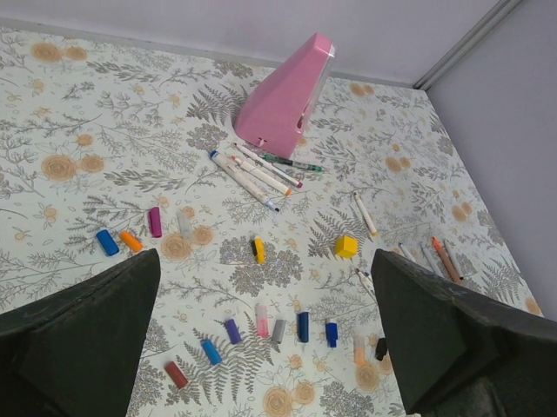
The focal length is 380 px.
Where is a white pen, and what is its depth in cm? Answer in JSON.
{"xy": [233, 171], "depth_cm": 58.6}
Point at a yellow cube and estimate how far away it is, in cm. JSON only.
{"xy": [345, 245], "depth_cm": 59.6}
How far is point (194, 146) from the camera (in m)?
0.590
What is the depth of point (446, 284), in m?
0.103
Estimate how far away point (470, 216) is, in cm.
81.7
